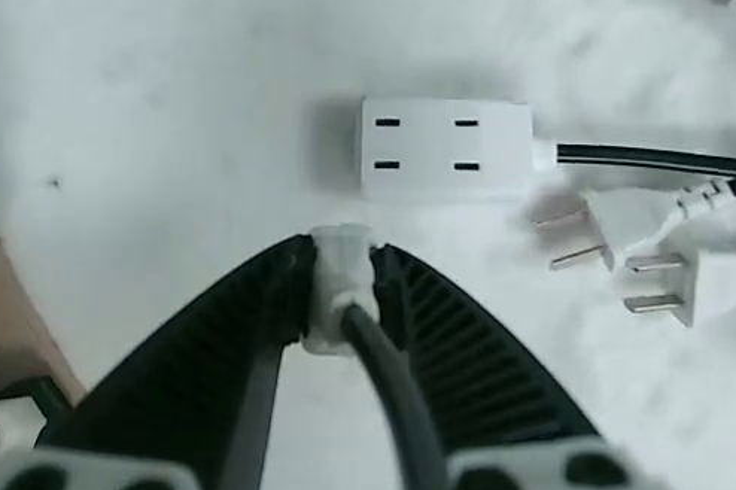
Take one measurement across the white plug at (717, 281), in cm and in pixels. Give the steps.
True size ≈ 1.8 cm
Endpoints: (715, 252), (721, 314)
Size in the image = √((721 − 715)² + (314 − 252)²) = 62 px
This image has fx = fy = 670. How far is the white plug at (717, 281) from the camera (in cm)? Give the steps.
Depth = focal length × true size ÷ size in the image = 670 × 1.8 ÷ 62 = 19.5 cm
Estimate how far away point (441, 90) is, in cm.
21.0
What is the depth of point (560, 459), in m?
0.077
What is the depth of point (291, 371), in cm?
19.8
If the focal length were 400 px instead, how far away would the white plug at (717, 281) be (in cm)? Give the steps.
Depth = focal length × true size ÷ size in the image = 400 × 1.8 ÷ 62 = 11.6 cm
